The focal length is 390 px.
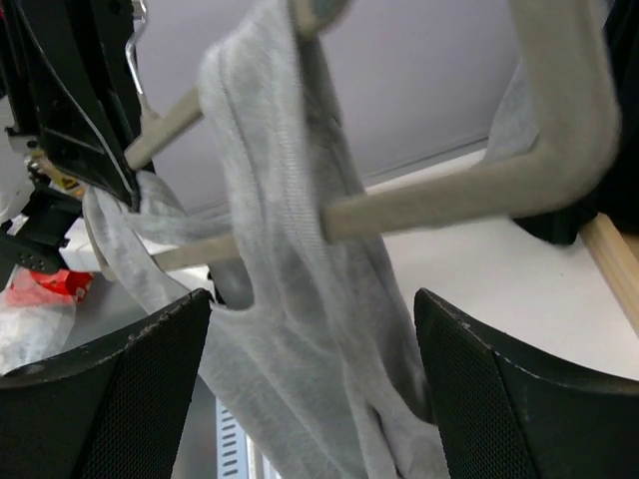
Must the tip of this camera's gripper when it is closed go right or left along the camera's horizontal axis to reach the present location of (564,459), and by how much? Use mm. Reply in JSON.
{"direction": "right", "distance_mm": 43}

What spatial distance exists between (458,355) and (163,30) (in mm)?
626

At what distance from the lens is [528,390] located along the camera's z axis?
2.73 inches

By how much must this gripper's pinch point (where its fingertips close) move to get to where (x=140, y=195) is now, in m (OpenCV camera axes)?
(-0.095, -0.046, 0.066)

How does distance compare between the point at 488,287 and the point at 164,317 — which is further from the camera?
the point at 488,287

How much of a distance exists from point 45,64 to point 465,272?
517 millimetres

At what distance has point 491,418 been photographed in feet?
0.276

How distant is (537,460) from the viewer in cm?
6.8

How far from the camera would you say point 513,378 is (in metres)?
0.075

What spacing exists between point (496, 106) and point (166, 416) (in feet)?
2.662

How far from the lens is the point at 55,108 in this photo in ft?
0.735

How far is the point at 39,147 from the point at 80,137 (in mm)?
35

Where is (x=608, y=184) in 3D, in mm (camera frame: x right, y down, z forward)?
(348, -71, 465)

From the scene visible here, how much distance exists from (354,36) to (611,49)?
0.366 metres

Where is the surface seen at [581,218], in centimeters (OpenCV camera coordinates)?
(33.2, -3.1, 49.1)

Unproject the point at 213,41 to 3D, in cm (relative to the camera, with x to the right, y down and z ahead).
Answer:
(-15.9, -30.2, 58.1)

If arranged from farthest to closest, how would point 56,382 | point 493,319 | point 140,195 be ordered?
point 493,319
point 140,195
point 56,382

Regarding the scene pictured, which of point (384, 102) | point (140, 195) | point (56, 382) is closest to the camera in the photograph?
point (56, 382)

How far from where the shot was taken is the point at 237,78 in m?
0.118

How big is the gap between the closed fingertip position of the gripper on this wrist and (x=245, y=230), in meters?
0.035

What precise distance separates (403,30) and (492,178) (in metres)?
0.632

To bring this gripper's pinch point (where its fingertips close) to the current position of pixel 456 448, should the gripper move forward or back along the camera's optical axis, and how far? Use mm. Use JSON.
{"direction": "back", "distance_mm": 45}

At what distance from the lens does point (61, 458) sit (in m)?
0.064

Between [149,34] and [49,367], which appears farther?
[149,34]

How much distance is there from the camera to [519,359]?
0.083 m

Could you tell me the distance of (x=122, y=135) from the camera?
0.220 metres

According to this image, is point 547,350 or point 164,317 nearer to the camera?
point 164,317
